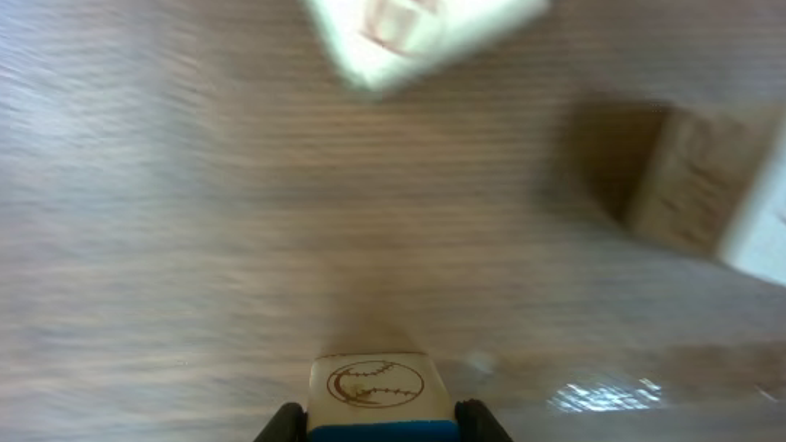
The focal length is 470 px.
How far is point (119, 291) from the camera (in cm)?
10.5
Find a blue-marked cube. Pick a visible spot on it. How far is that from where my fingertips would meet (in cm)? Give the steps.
Where the fingertips would meet: pixel (378, 428), depth ≈ 9.5 cm
Blue-marked cube: pixel (384, 434), depth ≈ 8.1 cm
Ahead = object depth − fingertip depth = 8.1 − 9.5 = -1.4 cm
Right of the fingertips ≈ 0.1 cm
Down from the fingertips ≈ -0.4 cm
Total distance = √(ahead² + right² + down²) = √((-1.4)² + 0.1² + (-0.4)²) = 1.5 cm
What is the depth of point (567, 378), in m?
0.12
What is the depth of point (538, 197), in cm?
10.7
